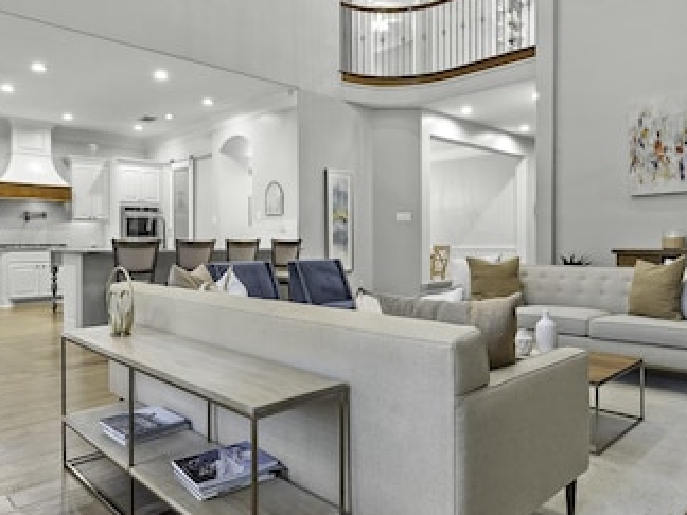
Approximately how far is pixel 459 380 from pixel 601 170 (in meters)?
5.10

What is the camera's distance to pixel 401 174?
8.29 metres

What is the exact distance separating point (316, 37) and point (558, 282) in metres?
4.54

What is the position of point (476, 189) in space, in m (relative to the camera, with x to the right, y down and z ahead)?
(2.73, -1.41, 11.70)

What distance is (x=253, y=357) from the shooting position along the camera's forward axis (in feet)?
6.45

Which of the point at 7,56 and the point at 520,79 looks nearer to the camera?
the point at 7,56

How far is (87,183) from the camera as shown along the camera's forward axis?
9.69 metres

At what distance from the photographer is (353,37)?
8.06 metres

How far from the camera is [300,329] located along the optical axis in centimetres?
181

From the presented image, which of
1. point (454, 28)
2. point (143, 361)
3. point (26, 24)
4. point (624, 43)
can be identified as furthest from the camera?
point (454, 28)

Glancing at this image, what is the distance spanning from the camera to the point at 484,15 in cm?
770

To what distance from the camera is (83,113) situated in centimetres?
832

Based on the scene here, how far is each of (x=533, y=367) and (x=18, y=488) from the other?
206cm

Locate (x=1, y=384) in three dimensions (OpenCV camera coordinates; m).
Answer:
(-2.37, 0.88, 3.85)

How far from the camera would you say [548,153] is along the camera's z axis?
20.0 ft

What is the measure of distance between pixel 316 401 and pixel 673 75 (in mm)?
5357

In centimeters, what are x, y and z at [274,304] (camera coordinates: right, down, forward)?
(-26, 17, 212)

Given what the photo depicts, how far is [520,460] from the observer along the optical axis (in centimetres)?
164

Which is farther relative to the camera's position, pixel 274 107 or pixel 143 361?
pixel 274 107

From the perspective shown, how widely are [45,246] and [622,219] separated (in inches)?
335

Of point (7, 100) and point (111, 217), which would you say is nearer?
point (7, 100)

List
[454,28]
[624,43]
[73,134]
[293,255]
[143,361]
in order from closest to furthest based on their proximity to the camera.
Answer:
[143,361]
[624,43]
[293,255]
[454,28]
[73,134]

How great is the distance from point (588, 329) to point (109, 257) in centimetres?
452
